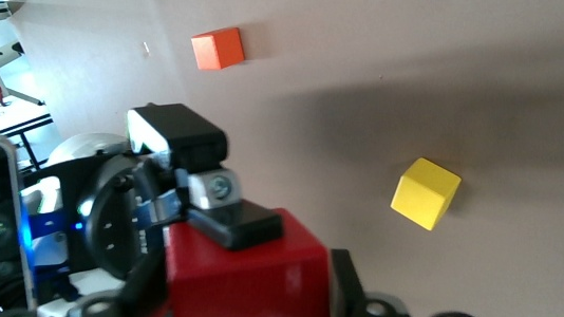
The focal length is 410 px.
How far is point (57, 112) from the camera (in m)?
1.259
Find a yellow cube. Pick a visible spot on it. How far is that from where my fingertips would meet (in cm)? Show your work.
Where the fingertips would meet: at (253, 268), depth ≈ 16.4 cm
Yellow cube: at (425, 193), depth ≈ 42.5 cm
Forward = object depth − fingertip depth = 42.5 − 16.4 = 26.1 cm
Right of the fingertips ≈ 16.1 cm
Down from the fingertips ≈ 1.7 cm
Distance = √(forward² + right² + down²) = √(26.1² + 16.1² + 1.7²) = 30.7 cm
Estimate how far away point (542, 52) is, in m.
0.354
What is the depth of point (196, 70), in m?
0.701
